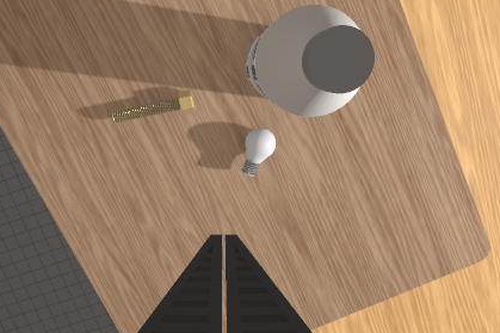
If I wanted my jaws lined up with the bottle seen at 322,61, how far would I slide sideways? From here, 4.4 cm right.
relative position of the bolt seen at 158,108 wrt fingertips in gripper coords 5.9 cm left, 3.2 cm up and 22.2 cm forward to get there.
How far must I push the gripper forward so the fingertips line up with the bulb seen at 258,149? Still 21.0 cm.
